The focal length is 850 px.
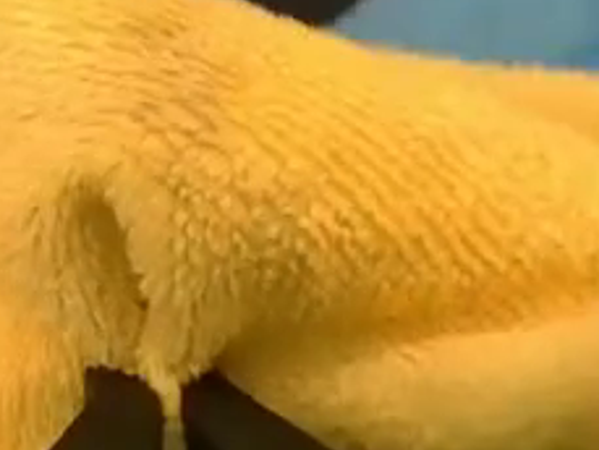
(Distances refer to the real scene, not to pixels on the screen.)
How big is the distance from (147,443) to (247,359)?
22 mm

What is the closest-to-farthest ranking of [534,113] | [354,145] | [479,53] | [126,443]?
[126,443] → [354,145] → [534,113] → [479,53]

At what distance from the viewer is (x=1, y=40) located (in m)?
0.100

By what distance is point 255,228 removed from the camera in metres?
0.092

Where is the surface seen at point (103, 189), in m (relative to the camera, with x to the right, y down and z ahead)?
(-0.022, -0.004, 0.092)

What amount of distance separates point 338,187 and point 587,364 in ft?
0.114

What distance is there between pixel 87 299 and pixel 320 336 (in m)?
0.027

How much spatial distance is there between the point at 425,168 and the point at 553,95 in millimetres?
34

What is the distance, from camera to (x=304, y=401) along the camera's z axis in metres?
0.100

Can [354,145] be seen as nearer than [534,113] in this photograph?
Yes

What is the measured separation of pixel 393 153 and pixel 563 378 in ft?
0.104

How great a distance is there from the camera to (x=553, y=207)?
0.106 metres

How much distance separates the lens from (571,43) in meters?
0.183

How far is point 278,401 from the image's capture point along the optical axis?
99mm

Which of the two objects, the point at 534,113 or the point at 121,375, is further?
the point at 534,113

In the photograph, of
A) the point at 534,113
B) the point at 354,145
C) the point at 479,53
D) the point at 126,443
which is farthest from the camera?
the point at 479,53

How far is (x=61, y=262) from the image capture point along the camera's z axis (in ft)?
0.309

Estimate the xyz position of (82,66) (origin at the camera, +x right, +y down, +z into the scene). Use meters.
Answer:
(-0.025, -0.018, 0.097)

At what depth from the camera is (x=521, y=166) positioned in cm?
10.6

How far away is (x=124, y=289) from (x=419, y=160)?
0.036 meters

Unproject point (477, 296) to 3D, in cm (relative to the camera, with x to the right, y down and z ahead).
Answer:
(1.9, 0.8, 10.4)

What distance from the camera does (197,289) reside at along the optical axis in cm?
9.3

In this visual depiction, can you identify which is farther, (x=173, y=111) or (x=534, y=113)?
(x=534, y=113)
